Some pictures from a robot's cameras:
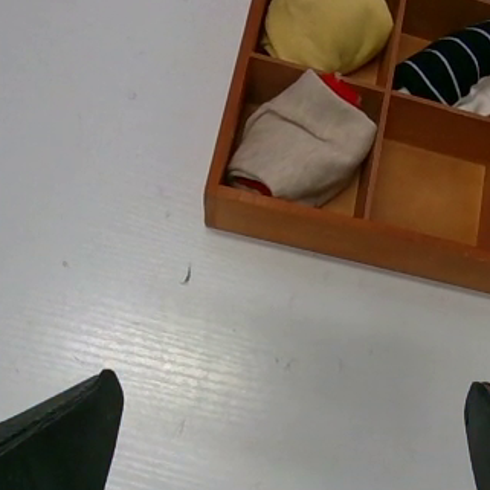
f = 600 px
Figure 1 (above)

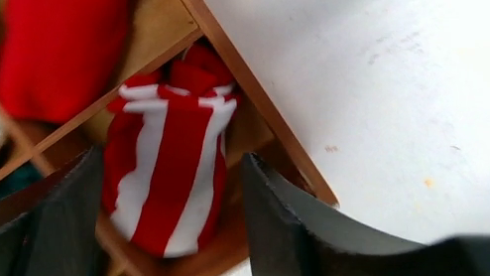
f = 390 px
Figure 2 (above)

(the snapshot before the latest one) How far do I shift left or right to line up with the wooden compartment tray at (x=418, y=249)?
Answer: That's 0.062 m to the right.
